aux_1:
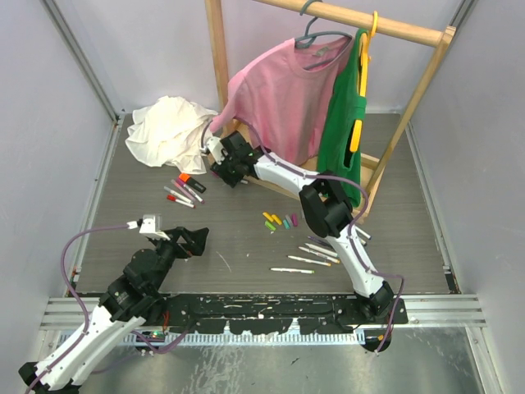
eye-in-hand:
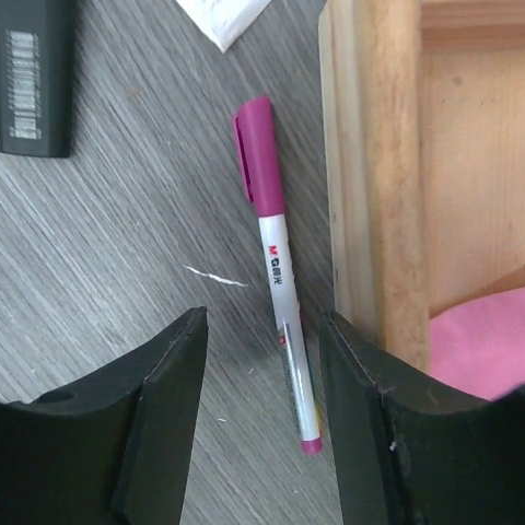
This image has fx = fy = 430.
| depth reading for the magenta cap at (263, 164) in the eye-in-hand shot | 15.3 centimetres |
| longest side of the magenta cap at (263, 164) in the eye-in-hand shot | 4.1 centimetres |
